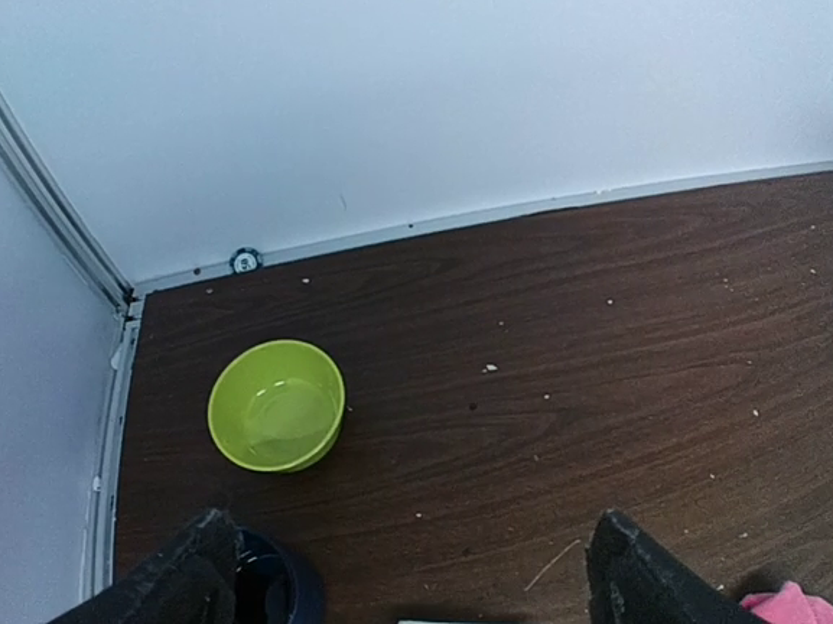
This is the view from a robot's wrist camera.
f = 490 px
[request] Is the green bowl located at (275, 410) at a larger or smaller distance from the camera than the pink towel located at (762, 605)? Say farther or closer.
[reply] farther
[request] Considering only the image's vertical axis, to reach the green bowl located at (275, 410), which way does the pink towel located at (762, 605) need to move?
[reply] up
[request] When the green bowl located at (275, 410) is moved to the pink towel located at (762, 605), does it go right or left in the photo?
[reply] right
